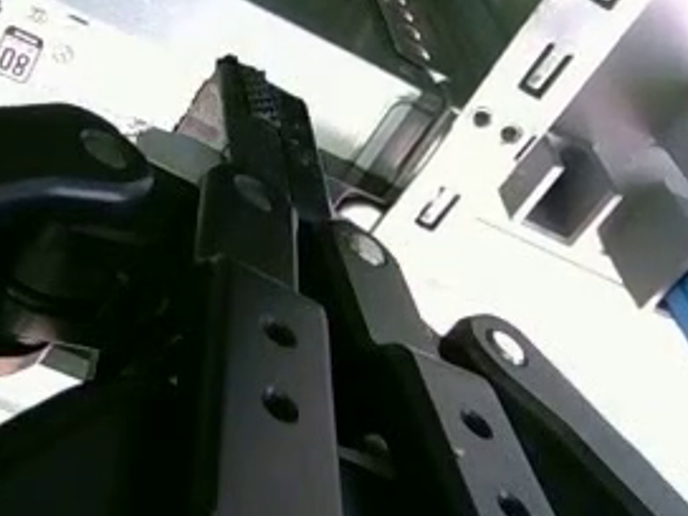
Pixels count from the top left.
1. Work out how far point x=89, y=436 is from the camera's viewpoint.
8.0cm from the camera.
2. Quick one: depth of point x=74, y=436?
That's 7.9cm.
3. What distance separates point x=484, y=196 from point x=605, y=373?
Close to 29.2cm.
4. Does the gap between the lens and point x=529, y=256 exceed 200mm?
Yep.
